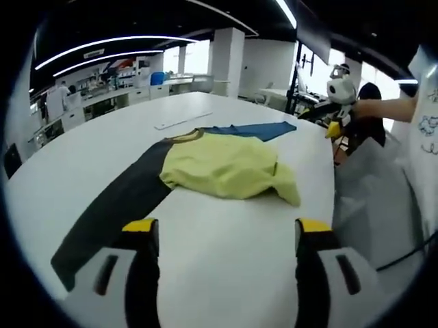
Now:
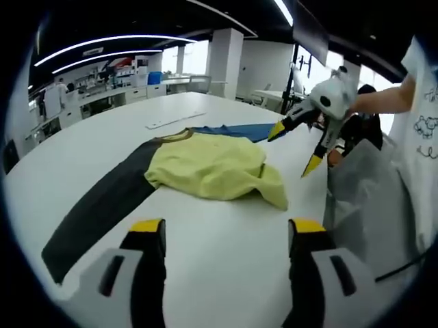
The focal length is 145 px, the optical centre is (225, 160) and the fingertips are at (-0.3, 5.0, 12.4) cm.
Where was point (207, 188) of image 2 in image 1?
[223, 187]
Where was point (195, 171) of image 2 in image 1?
[211, 171]
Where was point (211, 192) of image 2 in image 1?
[228, 191]
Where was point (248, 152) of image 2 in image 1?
[260, 151]
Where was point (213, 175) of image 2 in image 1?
[229, 175]
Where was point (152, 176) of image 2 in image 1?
[167, 177]
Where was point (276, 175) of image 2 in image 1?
[288, 173]
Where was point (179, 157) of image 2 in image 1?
[193, 157]
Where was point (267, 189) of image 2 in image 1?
[282, 187]
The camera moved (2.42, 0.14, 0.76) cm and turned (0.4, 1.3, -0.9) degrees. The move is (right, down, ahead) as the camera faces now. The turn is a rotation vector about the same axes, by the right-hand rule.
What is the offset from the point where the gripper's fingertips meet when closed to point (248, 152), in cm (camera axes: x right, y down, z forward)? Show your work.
In image 1: (260, 151)
Lens distortion: small
Without the rotation = (260, 151) rotated by (-0.4, -1.3, 0.9) degrees = (257, 153)
Disparity in x = 257 - 248 = 9 px, too small to triangulate
Depth by eye ≈ 34.4 cm
Right of the camera ≈ 5.5 cm
Down from the camera ≈ -2.1 cm
From the fingertips = (right, down, depth) - fingertips = (5.5, -2.1, 34.4) - (-0.3, 5.0, 12.4) = (5.8, -7.1, 22.0) cm
Between the fingers? no
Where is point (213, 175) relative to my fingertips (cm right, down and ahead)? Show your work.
In image 1: (229, 175)
Lens distortion: small
Without the rotation = (229, 175) rotated by (-0.4, -1.3, 0.9) degrees = (225, 176)
Disparity in x = 225 - 213 = 12 px
Pixels from centre = 225 - 225 = 0 px
Depth = (focal length * move right - pixels from centre * move ahead) / disparity = (145 * 2.42 - 0 * 0.76) / 12 = (350.9 - 0) / 12 = 350.9 / 12 = 29.2 cm
Right of the camera = (x - centre x) * depth / focal length = (213 - 225) * 29.2 / 145 = -2.4 cm
Down from the camera = (y - centre y) * depth / focal length = (175 - 160) * 29.2 / 145 = 3.0 cm
From the fingertips = (right, down, depth) - fingertips = (-2.4, 3.0, 29.2) - (-0.3, 5.0, 12.4) = (-2.1, -2.0, 16.8) cm
Between the fingers? no
